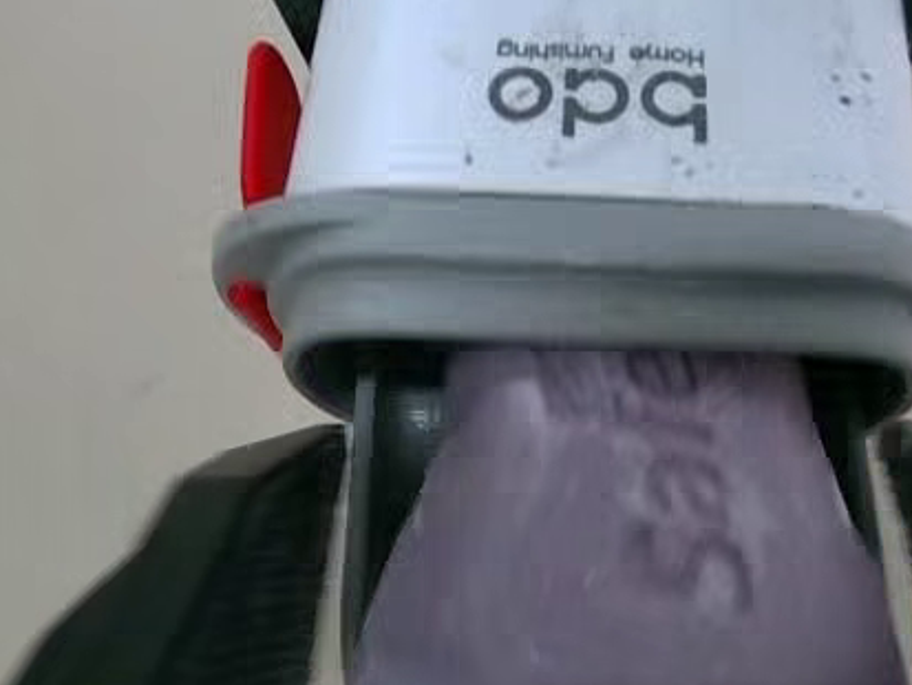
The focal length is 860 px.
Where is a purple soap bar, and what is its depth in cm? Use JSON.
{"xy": [630, 650], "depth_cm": 7.1}
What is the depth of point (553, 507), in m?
0.075
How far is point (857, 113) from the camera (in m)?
0.085
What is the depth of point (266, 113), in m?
0.104
